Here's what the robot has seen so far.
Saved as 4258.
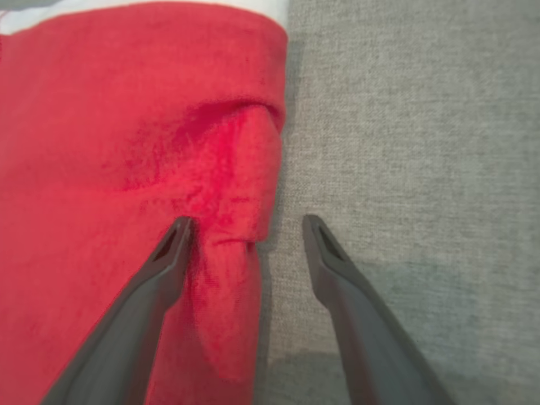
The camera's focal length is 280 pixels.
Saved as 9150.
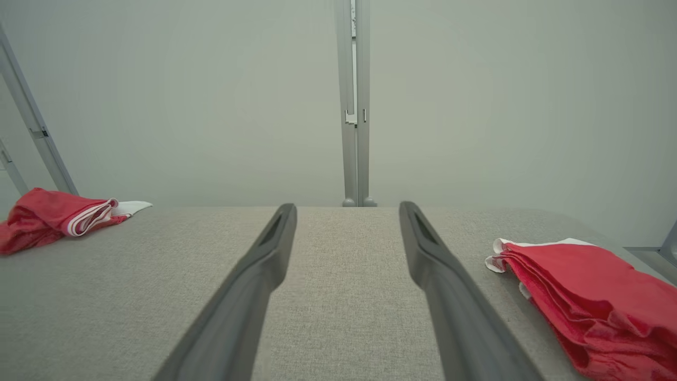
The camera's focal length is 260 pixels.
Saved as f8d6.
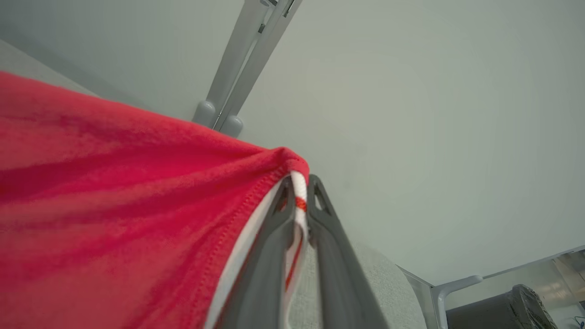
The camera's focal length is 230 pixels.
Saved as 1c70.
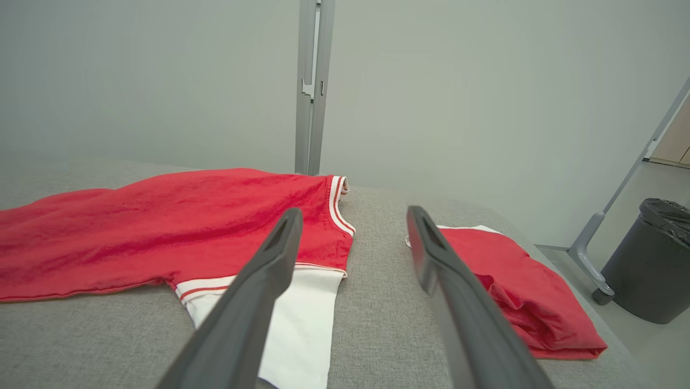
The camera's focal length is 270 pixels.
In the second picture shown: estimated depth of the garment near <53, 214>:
40.8 cm
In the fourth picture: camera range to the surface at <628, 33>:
61.7 cm
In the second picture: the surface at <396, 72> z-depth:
65.2 cm
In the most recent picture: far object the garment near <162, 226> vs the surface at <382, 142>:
the surface at <382, 142>
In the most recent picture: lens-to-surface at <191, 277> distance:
23.7 cm
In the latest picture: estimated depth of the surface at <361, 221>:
38.9 cm
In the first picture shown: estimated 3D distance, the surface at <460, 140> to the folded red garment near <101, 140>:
12.5 cm
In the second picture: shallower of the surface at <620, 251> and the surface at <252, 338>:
the surface at <252, 338>
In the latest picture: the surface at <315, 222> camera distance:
35.1 cm
